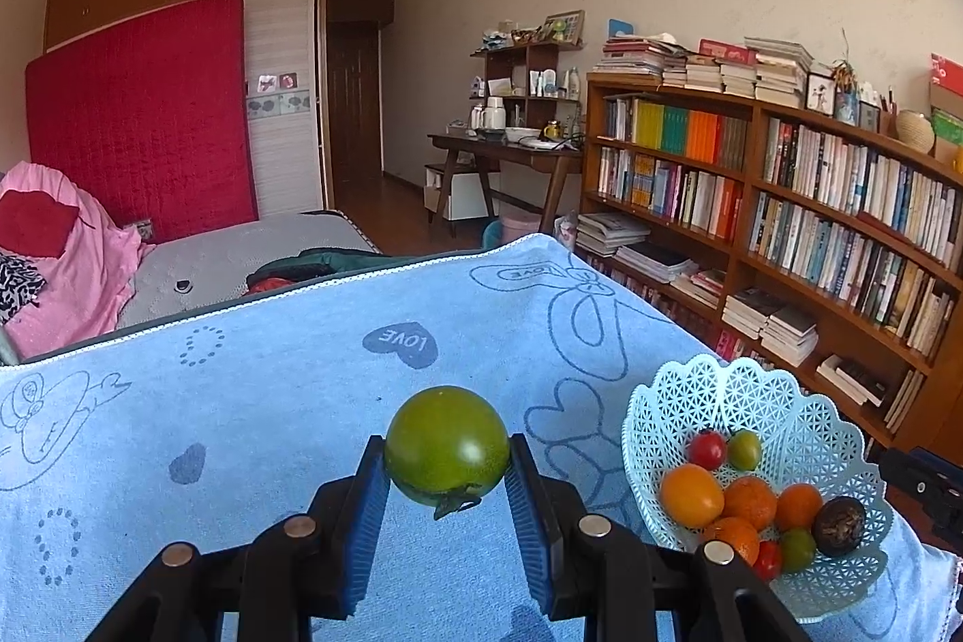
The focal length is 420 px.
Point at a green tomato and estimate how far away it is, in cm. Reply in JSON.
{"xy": [445, 448], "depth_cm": 10.3}
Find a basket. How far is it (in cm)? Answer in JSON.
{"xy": [752, 392], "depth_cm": 26.6}
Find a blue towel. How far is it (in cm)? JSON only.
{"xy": [203, 429], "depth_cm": 28.1}
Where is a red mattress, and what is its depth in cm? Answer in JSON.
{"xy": [138, 109], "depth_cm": 192.5}
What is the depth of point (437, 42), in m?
3.120
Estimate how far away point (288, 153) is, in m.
2.869
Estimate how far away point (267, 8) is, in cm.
218.6
